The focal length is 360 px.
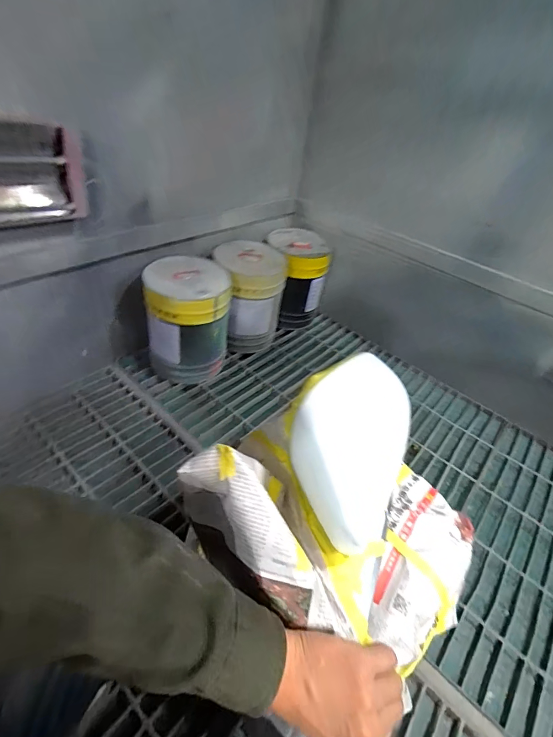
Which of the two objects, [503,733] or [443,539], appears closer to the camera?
[443,539]

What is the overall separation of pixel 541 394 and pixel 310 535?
1175mm

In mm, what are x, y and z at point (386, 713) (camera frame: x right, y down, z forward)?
(89, 279, 288)

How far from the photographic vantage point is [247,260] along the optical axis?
4.060ft

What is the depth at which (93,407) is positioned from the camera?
1.098 meters

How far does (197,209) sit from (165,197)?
0.397 feet

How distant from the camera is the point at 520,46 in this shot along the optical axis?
2.877ft

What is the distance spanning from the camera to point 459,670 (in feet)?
2.450

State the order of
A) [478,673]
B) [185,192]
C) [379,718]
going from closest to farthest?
1. [379,718]
2. [478,673]
3. [185,192]

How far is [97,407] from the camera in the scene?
1.101 m

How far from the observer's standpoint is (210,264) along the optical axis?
1.169m

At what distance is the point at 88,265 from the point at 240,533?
92.9 centimetres

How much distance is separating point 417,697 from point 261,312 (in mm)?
1160

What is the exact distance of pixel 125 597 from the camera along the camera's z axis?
0.770 ft

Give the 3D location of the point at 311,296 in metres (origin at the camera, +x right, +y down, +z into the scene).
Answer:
(0.143, -0.301, 1.476)

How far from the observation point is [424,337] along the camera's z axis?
1.466m

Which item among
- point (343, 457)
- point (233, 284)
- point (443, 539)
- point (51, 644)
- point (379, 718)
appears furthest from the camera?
point (233, 284)

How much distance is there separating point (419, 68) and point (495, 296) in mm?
718

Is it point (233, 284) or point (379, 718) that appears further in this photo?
point (233, 284)

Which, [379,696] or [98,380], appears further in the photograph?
[98,380]

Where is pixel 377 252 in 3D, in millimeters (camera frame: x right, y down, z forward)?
(420, -483, 1480)

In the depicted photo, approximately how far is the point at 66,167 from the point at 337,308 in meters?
1.182

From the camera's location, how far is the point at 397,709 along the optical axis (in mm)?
295
